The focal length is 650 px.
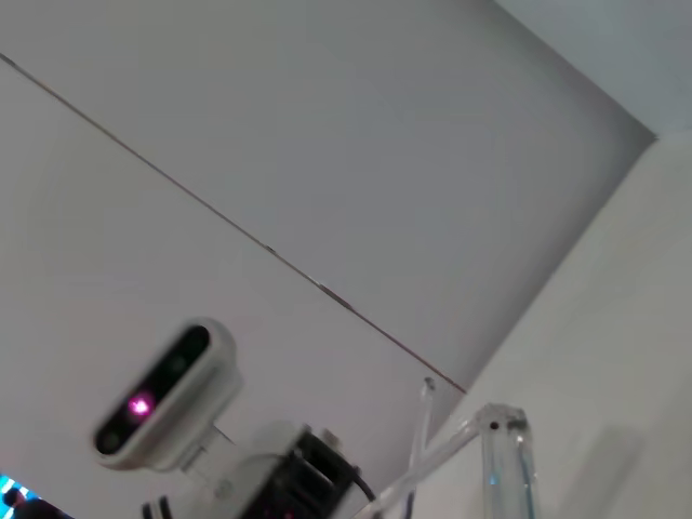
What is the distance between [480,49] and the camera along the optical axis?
72.0 cm

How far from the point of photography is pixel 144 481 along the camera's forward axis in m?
0.742

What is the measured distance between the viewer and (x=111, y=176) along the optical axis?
2.312ft

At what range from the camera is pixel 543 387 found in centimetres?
63.4

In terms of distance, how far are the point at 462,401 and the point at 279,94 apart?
0.405 m

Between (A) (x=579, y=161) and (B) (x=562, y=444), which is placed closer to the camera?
(B) (x=562, y=444)

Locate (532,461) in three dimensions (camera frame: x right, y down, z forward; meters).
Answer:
(0.157, 0.174, 0.576)

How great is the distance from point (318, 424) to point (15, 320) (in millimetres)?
349

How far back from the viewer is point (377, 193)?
0.730 m

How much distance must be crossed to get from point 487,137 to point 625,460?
1.258 feet

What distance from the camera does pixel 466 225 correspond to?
742 mm

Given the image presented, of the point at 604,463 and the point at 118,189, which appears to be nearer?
the point at 604,463

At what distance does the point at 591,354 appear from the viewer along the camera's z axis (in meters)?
0.596

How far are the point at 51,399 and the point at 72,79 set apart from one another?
345mm

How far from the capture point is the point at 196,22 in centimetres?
69.3

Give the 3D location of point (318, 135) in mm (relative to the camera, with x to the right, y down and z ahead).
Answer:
(-38, -138, 717)

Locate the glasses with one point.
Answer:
[492,453]

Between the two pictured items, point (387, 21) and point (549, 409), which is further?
point (387, 21)
